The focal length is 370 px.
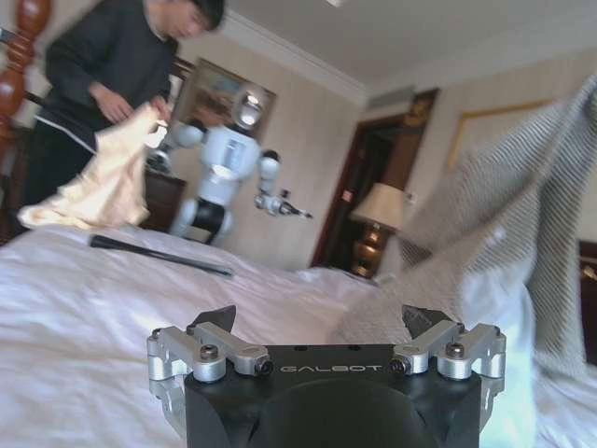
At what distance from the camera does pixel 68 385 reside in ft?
1.24

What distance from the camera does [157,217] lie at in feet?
9.83

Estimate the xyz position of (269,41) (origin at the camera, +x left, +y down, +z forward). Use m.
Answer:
(0.310, -1.848, 3.600)

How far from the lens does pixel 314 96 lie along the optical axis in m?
3.88

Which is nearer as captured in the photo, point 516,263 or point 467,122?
point 516,263

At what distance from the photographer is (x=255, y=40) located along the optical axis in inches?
139.63

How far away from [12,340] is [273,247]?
3.52 meters

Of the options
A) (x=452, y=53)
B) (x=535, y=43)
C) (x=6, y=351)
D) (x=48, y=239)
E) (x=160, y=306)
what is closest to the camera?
(x=6, y=351)

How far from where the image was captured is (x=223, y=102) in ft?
11.49

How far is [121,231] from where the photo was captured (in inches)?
51.38

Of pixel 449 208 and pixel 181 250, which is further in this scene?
pixel 181 250

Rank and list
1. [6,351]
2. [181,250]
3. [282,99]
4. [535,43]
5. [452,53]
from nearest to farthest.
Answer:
[6,351] < [181,250] < [535,43] < [452,53] < [282,99]

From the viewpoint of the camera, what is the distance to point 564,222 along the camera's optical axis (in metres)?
0.42

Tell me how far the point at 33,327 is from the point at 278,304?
2.114ft

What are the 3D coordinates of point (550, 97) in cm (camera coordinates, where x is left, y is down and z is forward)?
(-146.9, -77.4, 214.3)

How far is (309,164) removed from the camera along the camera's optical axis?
13.022 feet

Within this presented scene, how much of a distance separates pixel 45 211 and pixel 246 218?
2649mm

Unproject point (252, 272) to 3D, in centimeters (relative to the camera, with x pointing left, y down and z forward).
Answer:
(20.1, 17.9, 153.9)

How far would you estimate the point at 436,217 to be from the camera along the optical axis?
0.48 m

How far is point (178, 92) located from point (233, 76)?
21.37 inches

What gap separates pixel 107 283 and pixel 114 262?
0.623ft

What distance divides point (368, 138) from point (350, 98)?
1.616ft

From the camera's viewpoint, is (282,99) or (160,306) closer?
(160,306)
